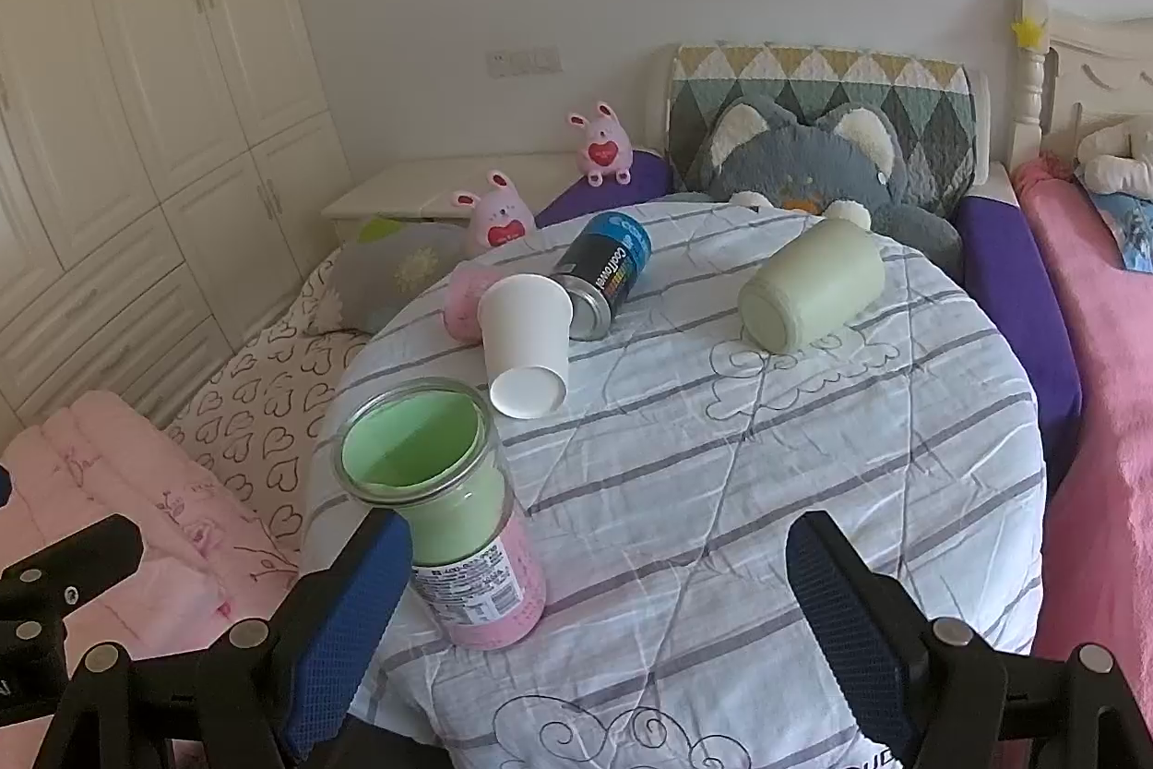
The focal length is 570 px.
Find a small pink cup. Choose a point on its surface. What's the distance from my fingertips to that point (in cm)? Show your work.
Where the fingertips would meet: pixel (600, 528), depth: about 12.9 cm
Small pink cup: pixel (461, 300), depth: about 43.2 cm
Ahead = object depth - fingertip depth = 43.2 - 12.9 = 30.3 cm
Right of the fingertips: about -10.5 cm
Down from the fingertips: about -9.1 cm
Total distance = sqrt(ahead^2 + right^2 + down^2) = sqrt(30.3^2 + (-10.5)^2 + (-9.1)^2) = 33.3 cm
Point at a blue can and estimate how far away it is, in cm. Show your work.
Pixel: (601, 272)
Edges: (563, 255), (628, 293)
Size in pixels = sqrt((628 - 563)^2 + (293 - 255)^2) = 75 px
Real size: about 5.9 cm
Distance = focal length * real size / size in pixels = 570 * 5.9 / 75 = 44.8 cm
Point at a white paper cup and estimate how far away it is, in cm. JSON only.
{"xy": [527, 338], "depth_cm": 37.2}
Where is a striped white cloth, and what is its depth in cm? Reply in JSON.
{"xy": [791, 475], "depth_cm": 31.2}
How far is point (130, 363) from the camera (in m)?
1.350
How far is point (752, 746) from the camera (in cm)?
20.6
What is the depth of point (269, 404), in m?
1.161
